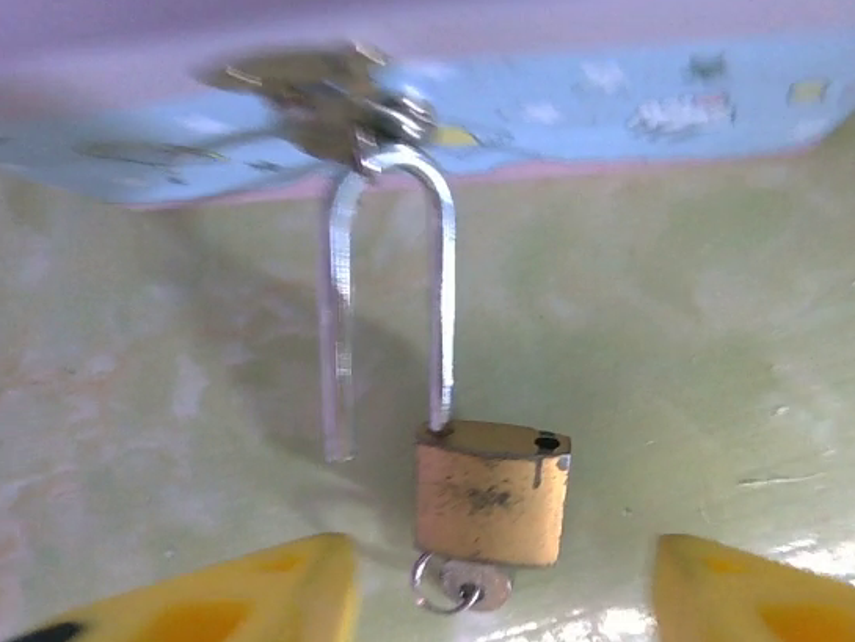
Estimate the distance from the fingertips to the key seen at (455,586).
I estimate 4.7 cm.
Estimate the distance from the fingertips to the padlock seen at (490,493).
I estimate 2.2 cm.
